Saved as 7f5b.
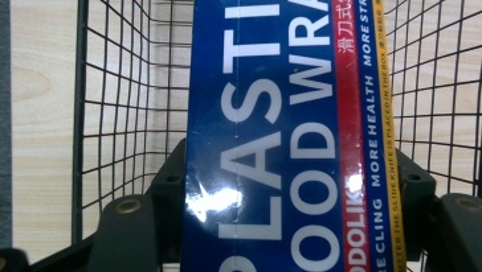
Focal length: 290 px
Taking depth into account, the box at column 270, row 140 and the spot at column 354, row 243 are 0.03 metres apart.
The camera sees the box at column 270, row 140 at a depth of 0.07 metres.
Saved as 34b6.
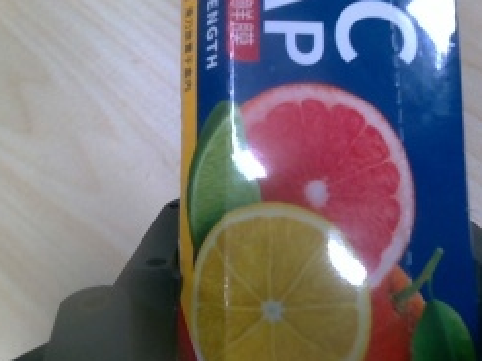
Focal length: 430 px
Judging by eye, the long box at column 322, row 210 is 0.06 metres from the camera.
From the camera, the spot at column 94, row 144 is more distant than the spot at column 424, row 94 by 0.12 metres.
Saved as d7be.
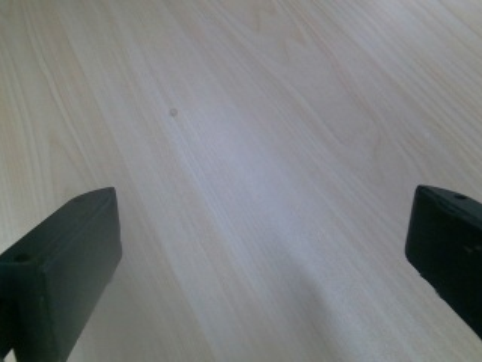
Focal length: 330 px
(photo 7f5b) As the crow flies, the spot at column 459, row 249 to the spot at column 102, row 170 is 0.18 metres.
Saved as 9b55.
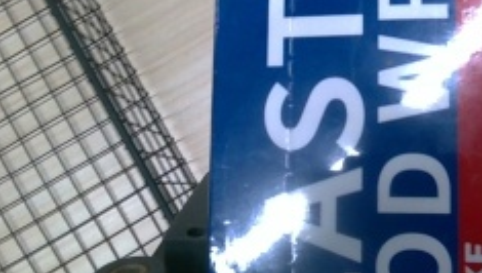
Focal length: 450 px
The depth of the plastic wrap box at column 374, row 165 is 0.07 metres.
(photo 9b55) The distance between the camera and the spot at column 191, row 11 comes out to 0.24 metres.
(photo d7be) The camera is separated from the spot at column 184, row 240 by 0.18 metres.
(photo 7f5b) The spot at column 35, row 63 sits 0.18 metres from the camera.
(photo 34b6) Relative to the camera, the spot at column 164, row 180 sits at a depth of 0.17 metres.
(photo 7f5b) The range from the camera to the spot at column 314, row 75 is 0.07 metres.
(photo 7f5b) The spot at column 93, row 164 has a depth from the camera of 0.18 metres.
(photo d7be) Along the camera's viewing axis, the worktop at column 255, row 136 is 0.21 metres out.
